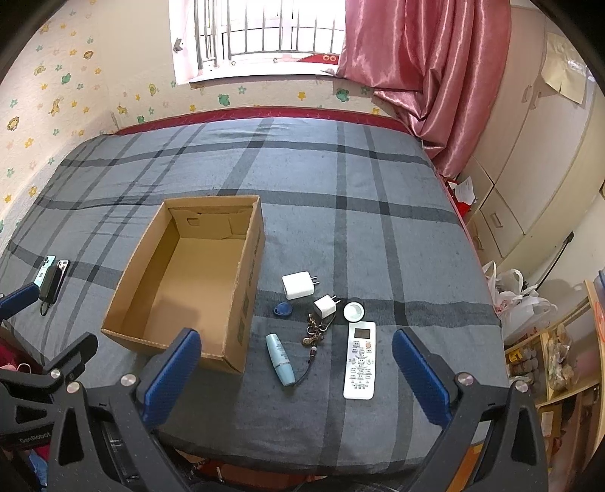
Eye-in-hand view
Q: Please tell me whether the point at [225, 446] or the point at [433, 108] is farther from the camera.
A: the point at [433, 108]
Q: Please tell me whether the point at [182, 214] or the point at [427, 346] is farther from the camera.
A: the point at [182, 214]
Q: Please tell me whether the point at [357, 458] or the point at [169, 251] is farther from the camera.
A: the point at [169, 251]
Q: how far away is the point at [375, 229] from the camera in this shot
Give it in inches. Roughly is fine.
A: ~21 inches
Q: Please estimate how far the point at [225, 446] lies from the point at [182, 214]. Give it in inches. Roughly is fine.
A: ~18 inches
